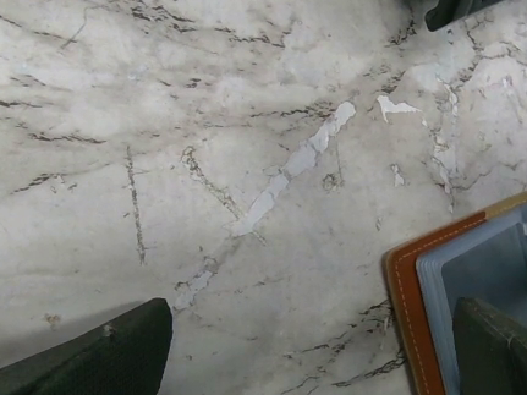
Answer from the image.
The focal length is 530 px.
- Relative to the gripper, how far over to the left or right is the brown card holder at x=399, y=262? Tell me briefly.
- Estimate: 0.030 metres right.
